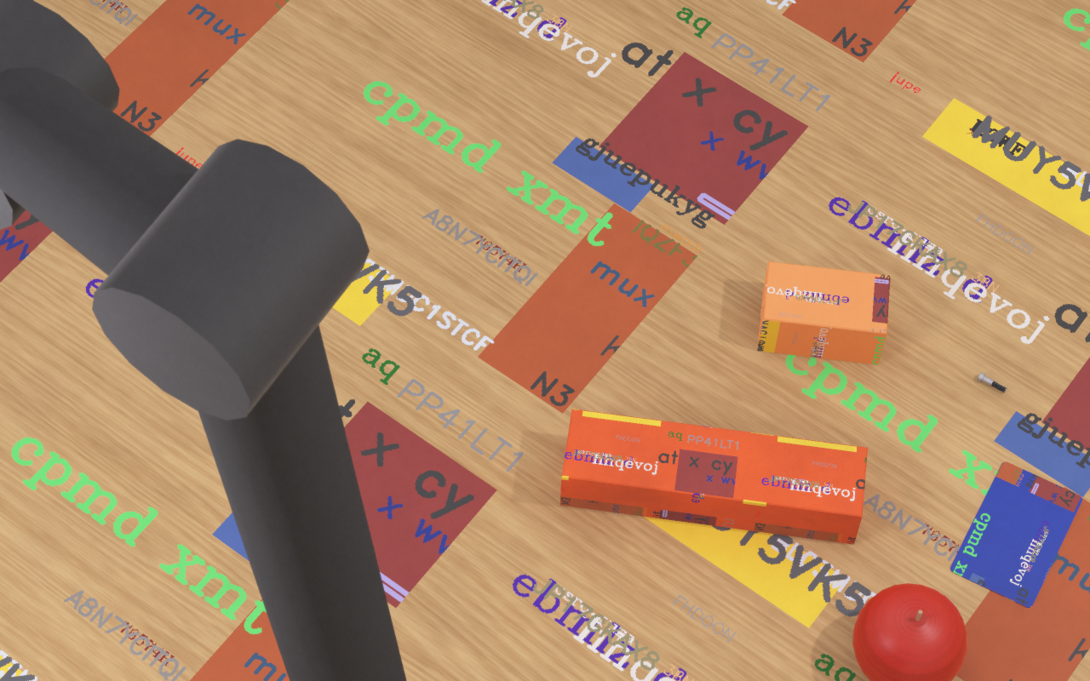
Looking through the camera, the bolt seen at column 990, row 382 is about 1.5 m away.
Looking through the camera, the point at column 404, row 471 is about 1.5 m away.
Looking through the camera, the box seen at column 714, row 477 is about 1.5 m away.
